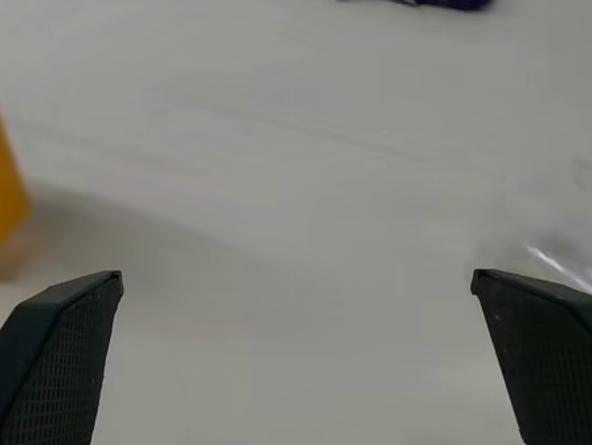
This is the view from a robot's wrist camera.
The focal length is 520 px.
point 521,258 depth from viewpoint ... 27 cm
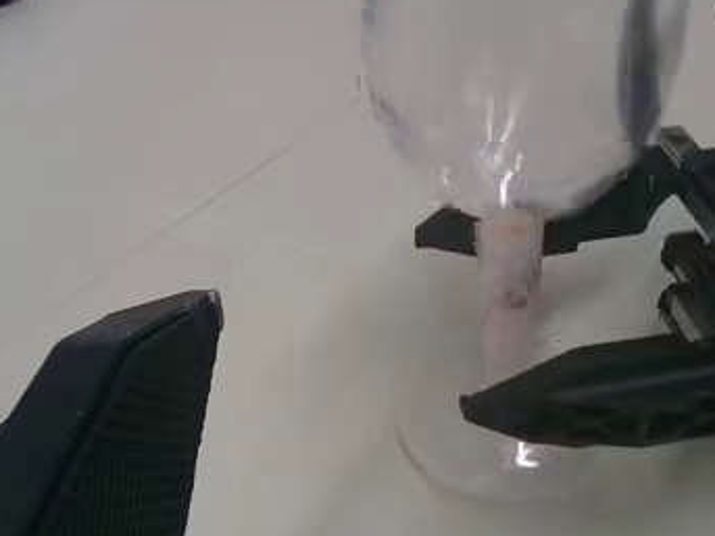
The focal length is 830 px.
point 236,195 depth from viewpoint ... 36 cm
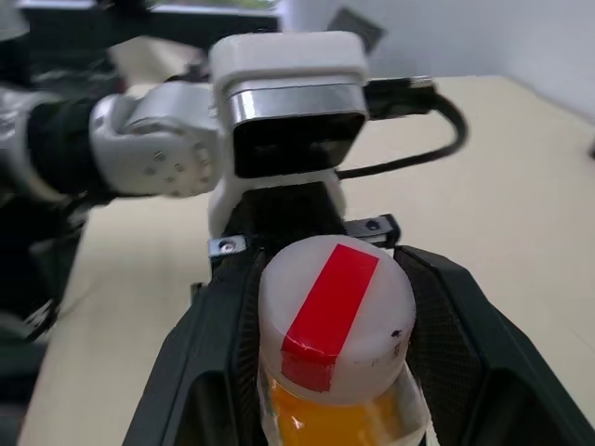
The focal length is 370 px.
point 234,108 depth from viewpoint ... 10 cm
